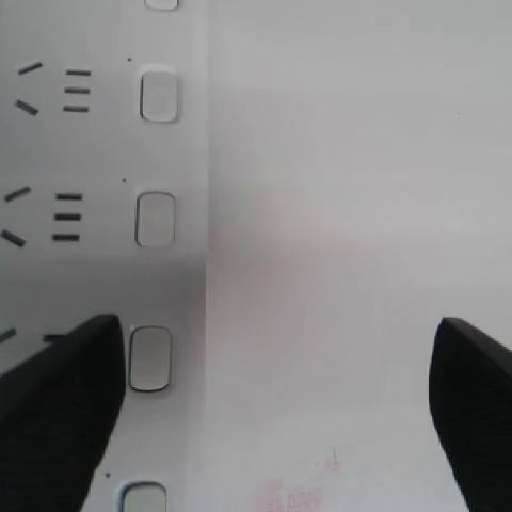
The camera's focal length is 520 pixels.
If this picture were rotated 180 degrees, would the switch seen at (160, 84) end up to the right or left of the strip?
Left
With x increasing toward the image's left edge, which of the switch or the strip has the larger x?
The strip
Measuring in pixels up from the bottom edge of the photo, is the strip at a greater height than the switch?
No
